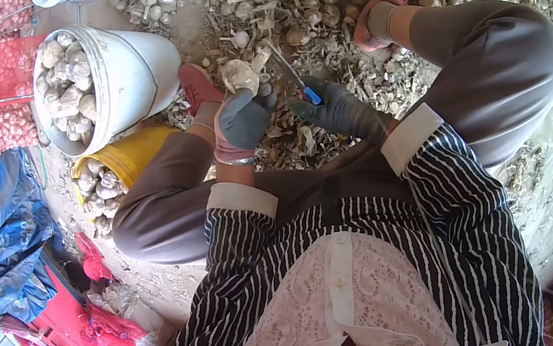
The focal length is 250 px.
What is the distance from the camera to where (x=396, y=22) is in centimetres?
38.5

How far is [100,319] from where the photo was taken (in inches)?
44.61

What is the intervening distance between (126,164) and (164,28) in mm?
430

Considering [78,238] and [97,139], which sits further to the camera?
[78,238]

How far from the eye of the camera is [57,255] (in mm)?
1520

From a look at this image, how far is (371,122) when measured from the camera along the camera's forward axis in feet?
1.079

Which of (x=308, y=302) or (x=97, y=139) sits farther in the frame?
(x=97, y=139)

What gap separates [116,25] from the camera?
2.086ft

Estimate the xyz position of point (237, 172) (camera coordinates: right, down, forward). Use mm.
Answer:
(-65, 0, 415)

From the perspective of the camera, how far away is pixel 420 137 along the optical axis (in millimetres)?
289

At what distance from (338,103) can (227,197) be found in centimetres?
22.3

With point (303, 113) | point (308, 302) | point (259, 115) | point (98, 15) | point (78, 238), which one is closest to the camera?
point (308, 302)

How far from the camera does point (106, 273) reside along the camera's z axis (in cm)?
130.7

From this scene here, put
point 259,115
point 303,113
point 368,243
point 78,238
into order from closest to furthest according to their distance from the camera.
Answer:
point 368,243
point 303,113
point 259,115
point 78,238

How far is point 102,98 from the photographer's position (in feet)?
1.226

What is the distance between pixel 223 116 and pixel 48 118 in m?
0.512

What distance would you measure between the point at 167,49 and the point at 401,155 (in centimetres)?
62.6

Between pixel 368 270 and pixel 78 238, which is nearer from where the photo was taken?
pixel 368 270

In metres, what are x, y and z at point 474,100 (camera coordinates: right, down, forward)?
(0.264, -0.089, 0.242)

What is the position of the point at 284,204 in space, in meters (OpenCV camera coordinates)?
(0.014, 0.058, 0.453)

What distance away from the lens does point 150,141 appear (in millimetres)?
627

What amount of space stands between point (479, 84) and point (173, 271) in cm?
137.3

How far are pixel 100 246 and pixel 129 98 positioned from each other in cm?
127.9
